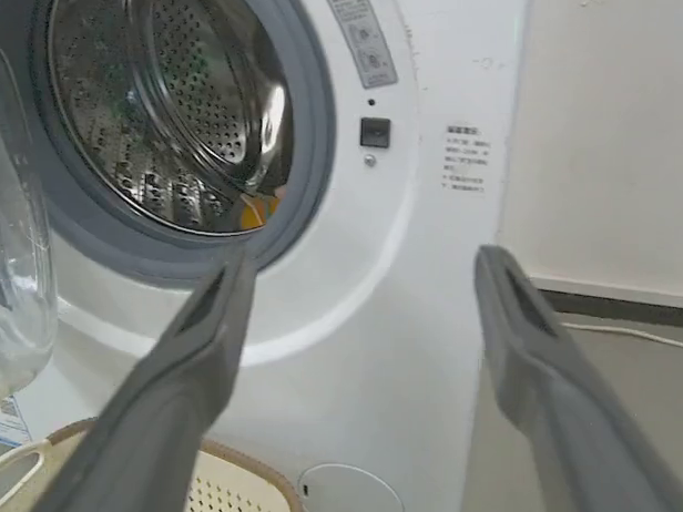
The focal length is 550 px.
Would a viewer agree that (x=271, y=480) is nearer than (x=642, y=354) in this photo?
Yes

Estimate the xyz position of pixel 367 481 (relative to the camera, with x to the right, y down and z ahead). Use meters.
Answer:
(0.027, 0.226, 0.554)

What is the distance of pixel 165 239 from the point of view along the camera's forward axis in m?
0.559

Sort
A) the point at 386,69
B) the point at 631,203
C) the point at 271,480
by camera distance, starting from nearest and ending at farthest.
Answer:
the point at 386,69 < the point at 271,480 < the point at 631,203

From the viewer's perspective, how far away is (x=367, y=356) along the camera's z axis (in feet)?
1.566

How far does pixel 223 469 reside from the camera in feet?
1.862

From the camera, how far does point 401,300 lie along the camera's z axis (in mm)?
440

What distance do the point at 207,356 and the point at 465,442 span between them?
1.500 feet

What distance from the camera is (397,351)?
1.527 ft

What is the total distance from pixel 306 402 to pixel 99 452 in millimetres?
472

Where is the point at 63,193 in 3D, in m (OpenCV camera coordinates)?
(-0.276, -0.063, 0.541)

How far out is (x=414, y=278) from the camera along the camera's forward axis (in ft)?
1.397

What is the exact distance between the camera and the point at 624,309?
960 mm

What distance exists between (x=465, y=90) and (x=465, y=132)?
0.028 metres

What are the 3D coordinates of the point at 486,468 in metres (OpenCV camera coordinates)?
(0.191, 0.279, 0.722)

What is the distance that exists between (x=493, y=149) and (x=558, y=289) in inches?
27.24

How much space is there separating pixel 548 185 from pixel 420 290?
0.572 metres

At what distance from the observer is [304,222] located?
17.80 inches

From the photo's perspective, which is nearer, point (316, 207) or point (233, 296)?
point (233, 296)

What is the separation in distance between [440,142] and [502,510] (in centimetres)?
50.8

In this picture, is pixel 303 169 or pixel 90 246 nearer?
pixel 303 169

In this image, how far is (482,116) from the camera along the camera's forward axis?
0.352m

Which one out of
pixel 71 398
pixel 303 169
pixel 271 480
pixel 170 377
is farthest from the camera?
pixel 71 398
